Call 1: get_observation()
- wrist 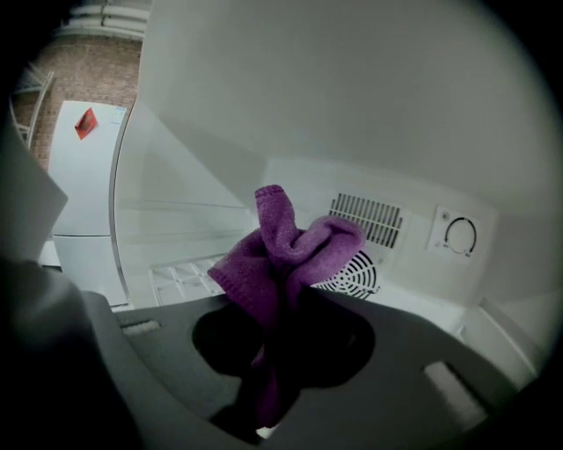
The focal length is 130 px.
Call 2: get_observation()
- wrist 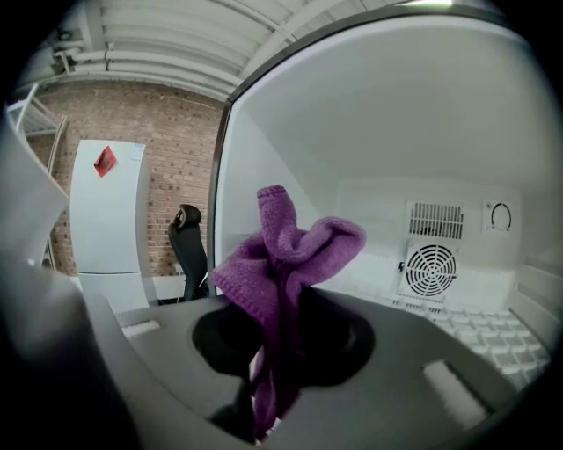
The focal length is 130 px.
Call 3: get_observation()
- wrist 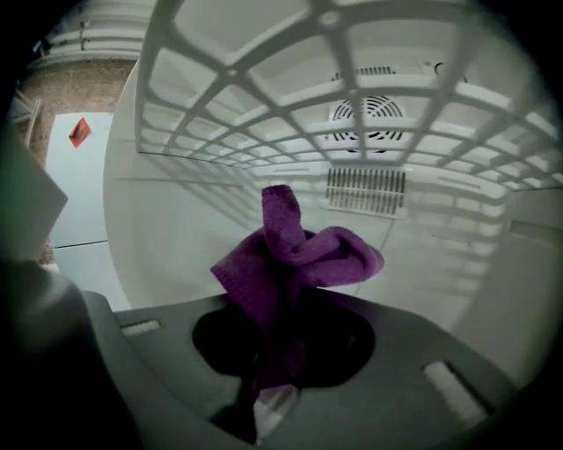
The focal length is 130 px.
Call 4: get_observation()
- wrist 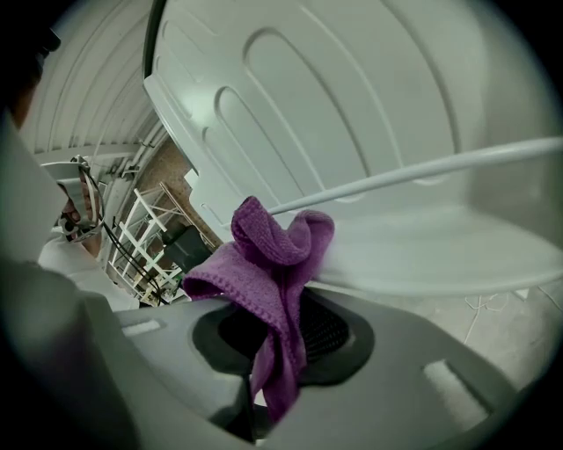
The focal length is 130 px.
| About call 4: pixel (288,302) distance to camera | 91 millimetres. |
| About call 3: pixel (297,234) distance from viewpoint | 78 millimetres. |
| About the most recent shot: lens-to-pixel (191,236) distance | 1374 millimetres. |
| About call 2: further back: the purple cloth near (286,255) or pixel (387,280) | Pixel (387,280). |
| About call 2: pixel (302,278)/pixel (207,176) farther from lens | Pixel (207,176). |
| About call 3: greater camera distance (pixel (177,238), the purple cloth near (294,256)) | Pixel (177,238). |
